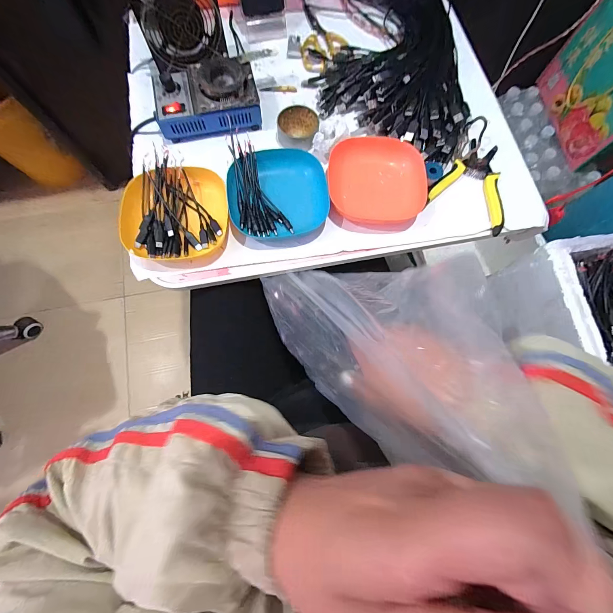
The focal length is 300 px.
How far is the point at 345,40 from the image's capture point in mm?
523

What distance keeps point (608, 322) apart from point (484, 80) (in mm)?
434

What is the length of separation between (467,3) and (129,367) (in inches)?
48.99

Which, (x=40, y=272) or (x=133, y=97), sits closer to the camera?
(x=133, y=97)

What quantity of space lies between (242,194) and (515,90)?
968 mm

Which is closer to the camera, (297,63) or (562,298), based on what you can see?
(562,298)

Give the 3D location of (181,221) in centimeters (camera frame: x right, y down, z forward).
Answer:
(-17.6, -12.0, 42.0)

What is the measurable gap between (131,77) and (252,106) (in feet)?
0.756

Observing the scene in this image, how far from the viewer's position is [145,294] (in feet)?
3.009

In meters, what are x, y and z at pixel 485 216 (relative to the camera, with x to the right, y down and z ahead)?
(0.263, -0.132, 0.438)

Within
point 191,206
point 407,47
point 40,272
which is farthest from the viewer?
point 40,272

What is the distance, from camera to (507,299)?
54.9cm

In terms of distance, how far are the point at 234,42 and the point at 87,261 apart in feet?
2.734

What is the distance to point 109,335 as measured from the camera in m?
0.879

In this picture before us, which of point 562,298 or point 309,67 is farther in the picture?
point 309,67

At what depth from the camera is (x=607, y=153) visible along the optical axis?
719mm

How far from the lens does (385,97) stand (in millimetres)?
454

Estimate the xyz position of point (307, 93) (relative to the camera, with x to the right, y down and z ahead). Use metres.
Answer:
(0.002, -0.355, 0.497)

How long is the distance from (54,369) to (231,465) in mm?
1114

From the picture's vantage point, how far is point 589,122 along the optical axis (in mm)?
739

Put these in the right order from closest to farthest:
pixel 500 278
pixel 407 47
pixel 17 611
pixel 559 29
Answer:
pixel 17 611 < pixel 407 47 < pixel 500 278 < pixel 559 29

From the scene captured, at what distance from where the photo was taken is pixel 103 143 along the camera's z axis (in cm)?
85.8

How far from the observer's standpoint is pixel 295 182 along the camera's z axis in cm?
43.0
